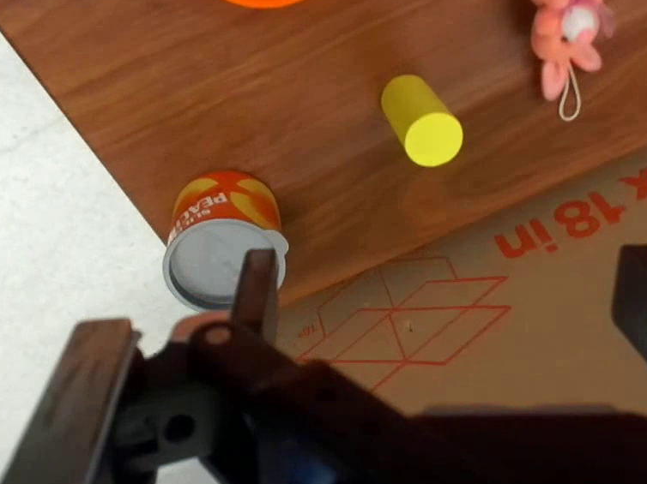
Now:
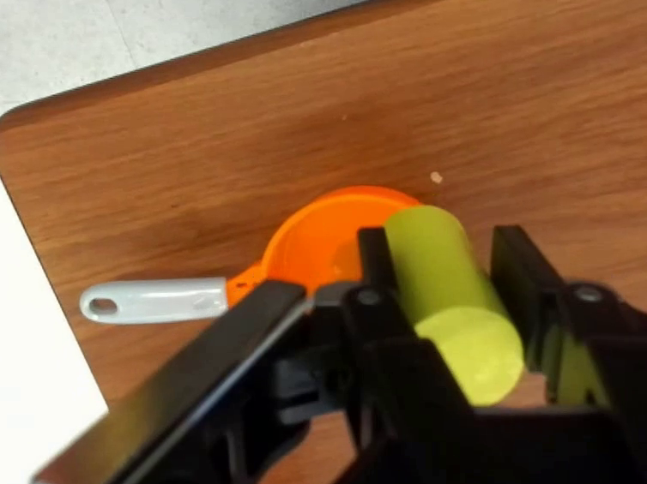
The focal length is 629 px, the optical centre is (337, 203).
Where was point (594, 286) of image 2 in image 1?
on the gripper
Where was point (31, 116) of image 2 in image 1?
out of view
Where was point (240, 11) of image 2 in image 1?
out of view
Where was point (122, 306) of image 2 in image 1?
out of view
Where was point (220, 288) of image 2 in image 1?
out of view
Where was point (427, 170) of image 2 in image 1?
out of view
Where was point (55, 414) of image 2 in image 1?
[42, 275]
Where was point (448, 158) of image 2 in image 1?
out of view
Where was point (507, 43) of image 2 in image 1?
out of view
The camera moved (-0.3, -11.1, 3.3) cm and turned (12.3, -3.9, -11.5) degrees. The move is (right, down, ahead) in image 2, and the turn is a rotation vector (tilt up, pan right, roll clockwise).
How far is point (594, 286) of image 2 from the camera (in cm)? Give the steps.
Same point in image 1: it moves with the camera, so can't triangulate
Depth by eye ≈ 13.3 cm
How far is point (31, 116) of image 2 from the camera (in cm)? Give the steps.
Same point in image 1: out of view, so can't triangulate
Depth by eye ≈ 28.7 cm
